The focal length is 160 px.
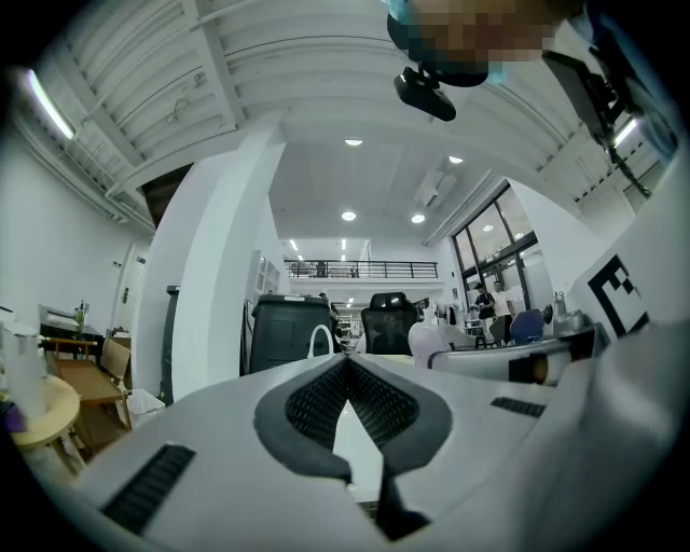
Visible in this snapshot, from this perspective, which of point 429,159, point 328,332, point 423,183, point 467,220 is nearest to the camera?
point 328,332

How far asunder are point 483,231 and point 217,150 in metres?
7.139

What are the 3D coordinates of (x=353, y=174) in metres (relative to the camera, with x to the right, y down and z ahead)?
(0.239, -3.191, 4.635)

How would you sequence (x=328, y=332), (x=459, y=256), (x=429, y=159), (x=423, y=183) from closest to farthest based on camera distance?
(x=328, y=332) → (x=429, y=159) → (x=423, y=183) → (x=459, y=256)

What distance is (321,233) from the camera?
23.187ft

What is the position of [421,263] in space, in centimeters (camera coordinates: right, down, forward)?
(331.3, -51.2, 675.0)

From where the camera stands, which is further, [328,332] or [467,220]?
[467,220]

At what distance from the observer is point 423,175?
4424 millimetres

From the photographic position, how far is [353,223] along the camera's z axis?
21.776 ft

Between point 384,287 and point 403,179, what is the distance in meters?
3.967

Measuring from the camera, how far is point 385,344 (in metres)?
1.309

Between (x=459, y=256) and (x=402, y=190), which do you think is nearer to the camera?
(x=402, y=190)

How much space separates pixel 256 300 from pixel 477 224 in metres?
7.106

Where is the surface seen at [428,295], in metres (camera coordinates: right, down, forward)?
(3.797, 0.950, 6.937)

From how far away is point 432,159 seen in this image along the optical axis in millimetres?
3860

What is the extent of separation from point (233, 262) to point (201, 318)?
276 millimetres

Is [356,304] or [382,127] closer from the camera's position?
[382,127]

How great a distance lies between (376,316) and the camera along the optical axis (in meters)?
1.443

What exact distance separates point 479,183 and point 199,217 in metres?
6.293

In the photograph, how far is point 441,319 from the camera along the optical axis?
20.498 ft

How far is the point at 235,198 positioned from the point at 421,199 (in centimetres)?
580.5

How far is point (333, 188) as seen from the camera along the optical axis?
513.7cm

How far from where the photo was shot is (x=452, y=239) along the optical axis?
20.369 feet
